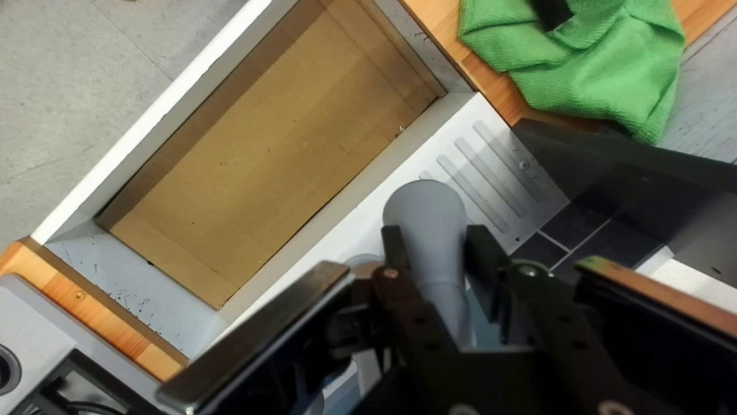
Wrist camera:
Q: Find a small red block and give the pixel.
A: I don't see any small red block in this image.
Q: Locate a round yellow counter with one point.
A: I can't find the round yellow counter in this picture.
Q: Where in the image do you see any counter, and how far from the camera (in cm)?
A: x=439, y=21, 29.0 centimetres
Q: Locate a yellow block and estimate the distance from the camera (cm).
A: I can't find the yellow block in this picture.
